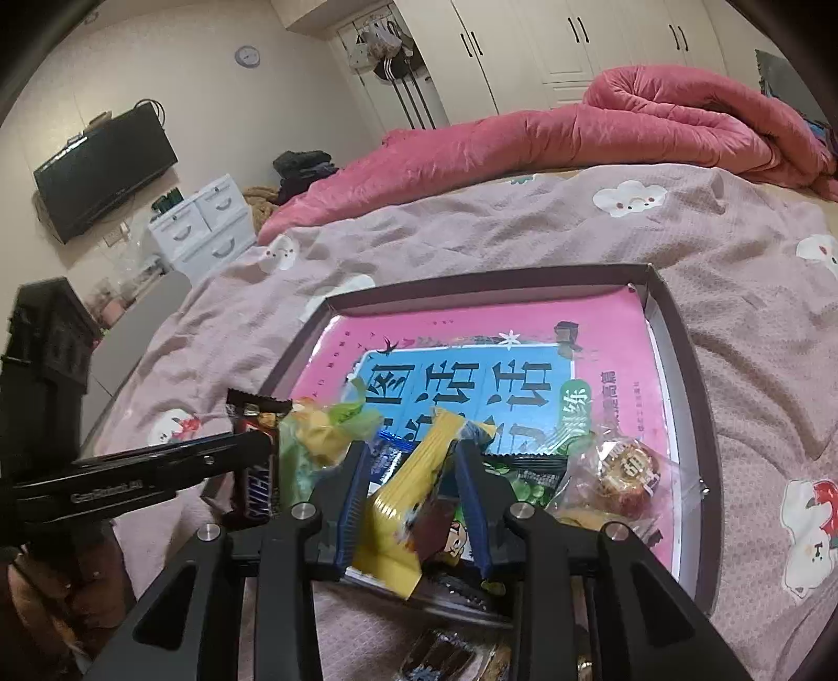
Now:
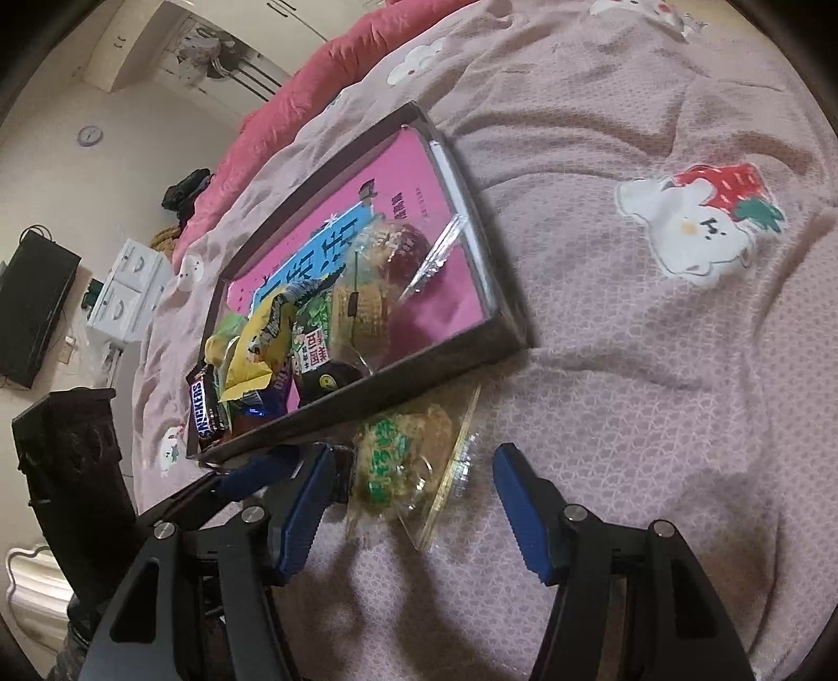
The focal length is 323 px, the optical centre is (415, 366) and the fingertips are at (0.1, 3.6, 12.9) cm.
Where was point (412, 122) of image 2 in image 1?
[638, 286]
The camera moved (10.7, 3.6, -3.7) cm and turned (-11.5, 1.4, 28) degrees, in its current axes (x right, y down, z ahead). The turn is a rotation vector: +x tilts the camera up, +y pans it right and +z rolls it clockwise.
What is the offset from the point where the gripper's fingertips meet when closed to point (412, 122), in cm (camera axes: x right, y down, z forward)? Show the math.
Same point in image 1: (638, 286)
Lens distortion: too large to triangulate
Estimated depth ~ 20.9 cm
Right of the camera ~ -0.2 cm
Down from the camera ~ -20.0 cm
Offset = (right, down, depth) - fingertips = (-0.2, -20.0, 20.9) - (0.1, 3.6, 12.9) = (-0.3, -23.6, 8.0) cm
Would closing now pinch that exact spot? no
